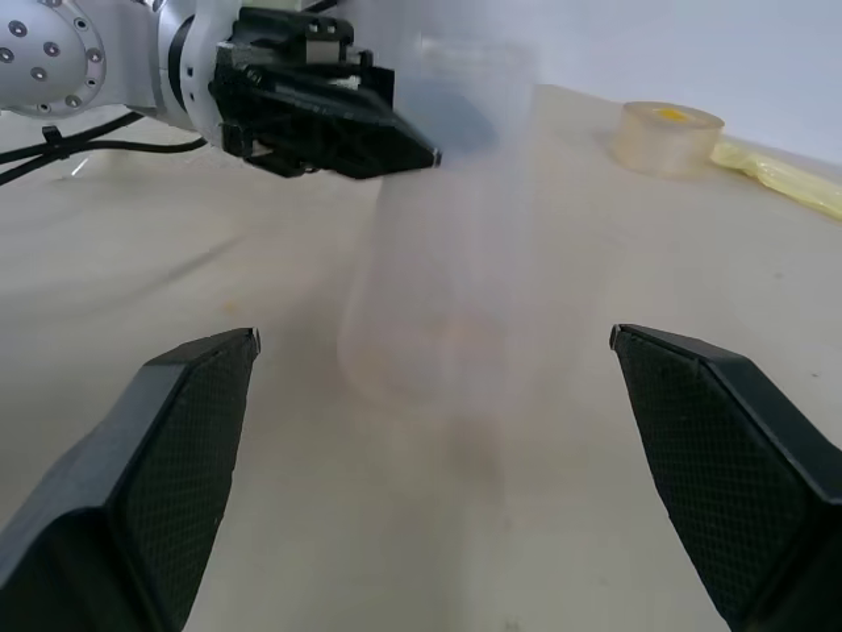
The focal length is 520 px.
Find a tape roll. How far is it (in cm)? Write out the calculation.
Location: (665, 138)
Edge pixels: (619, 128), (710, 151)
Span in pixels = √((710 − 619)² + (151 − 128)²) = 94 px
Actual span ≈ 8.5 cm
Depth = focal length × actual span / span in pixels = 520 × 8.5 / 94 = 47.0 cm
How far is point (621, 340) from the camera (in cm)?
10.1
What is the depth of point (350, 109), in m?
0.163
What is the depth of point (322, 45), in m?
0.205
